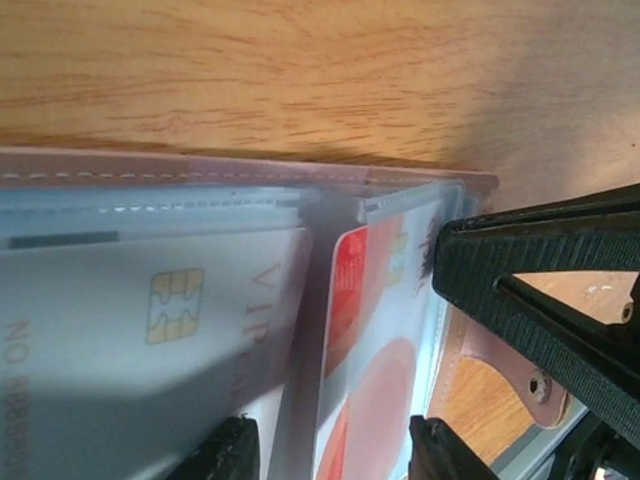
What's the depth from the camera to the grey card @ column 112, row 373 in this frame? From the lens, the grey card @ column 112, row 373 is about 7 cm away.
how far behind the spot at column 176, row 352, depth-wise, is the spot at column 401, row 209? The depth gap between the spot at column 176, row 352 and the farther spot at column 401, row 209 is 3 cm.
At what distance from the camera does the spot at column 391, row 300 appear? The spot at column 391, row 300 is at a depth of 12 cm.
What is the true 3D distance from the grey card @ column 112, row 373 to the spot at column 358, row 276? Between the grey card @ column 112, row 373 and the spot at column 358, row 276, the distance is 5 cm.
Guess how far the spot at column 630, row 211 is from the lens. The estimated depth of the spot at column 630, row 211 from the camera is 12 cm.
